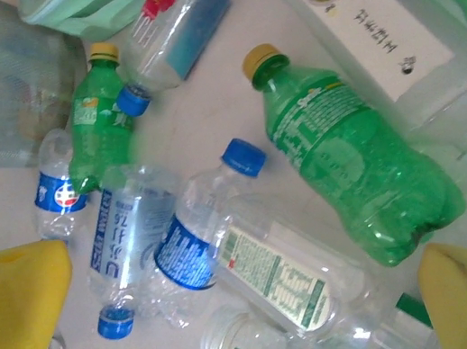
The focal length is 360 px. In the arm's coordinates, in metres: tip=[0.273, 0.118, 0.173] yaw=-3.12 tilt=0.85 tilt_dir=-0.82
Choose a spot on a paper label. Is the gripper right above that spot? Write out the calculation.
Paper label: at (359, 34)
Where the gripper would land: (373, 222)
Offset right in the picture: about -0.001 m
Offset up in the picture: about 0.098 m
Picture right, in the arm's axes = (cos(yaw), sin(yaw)) = (cos(-3.12), sin(-3.12)) = (-1.000, -0.022)
Picture up, in the arm's axes = (-sin(yaw), cos(yaw)) = (0.022, -1.000)
Move = offset right * picture right + offset up * picture up = -0.001 * (-1.000, -0.022) + 0.098 * (0.022, -1.000) = (0.003, -0.098) m
Target = tip + move = (0.273, 0.118) + (0.003, -0.098) = (0.276, 0.020) m
Length of the move = sqrt(0.003^2 + (-0.098)^2) = 0.098 m
Lined up (within 0.02 m)? 0.098 >= 0.02, so no
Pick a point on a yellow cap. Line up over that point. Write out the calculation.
Yellow cap: at (261, 58)
Where the gripper would land: (373, 222)
Offset right in the picture: about -0.073 m
Offset up in the picture: about 0.104 m
Picture right, in the arm's axes = (cos(yaw), sin(yaw)) = (cos(-3.12), sin(-3.12)) = (-1.000, -0.022)
Picture up, in the arm's axes = (-sin(yaw), cos(yaw)) = (0.022, -1.000)
Move = offset right * picture right + offset up * picture up = -0.073 * (-1.000, -0.022) + 0.104 * (0.022, -1.000) = (0.075, -0.102) m
Target = tip + move = (0.273, 0.118) + (0.075, -0.102) = (0.348, 0.016) m
Length of the move = sqrt(0.075^2 + (-0.102)^2) = 0.127 m
Lined up to begin with (within 0.02 m)? 0.127 >= 0.02, so no
